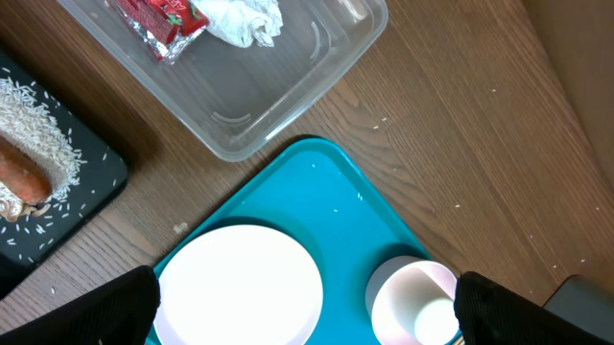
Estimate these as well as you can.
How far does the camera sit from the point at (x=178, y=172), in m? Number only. 0.333
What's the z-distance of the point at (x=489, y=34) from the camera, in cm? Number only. 39.7
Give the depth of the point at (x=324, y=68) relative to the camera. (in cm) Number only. 34.6
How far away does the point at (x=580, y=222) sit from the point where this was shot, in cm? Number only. 48.3
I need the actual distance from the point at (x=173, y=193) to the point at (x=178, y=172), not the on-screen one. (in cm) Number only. 2.4
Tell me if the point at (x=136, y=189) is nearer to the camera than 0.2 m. no
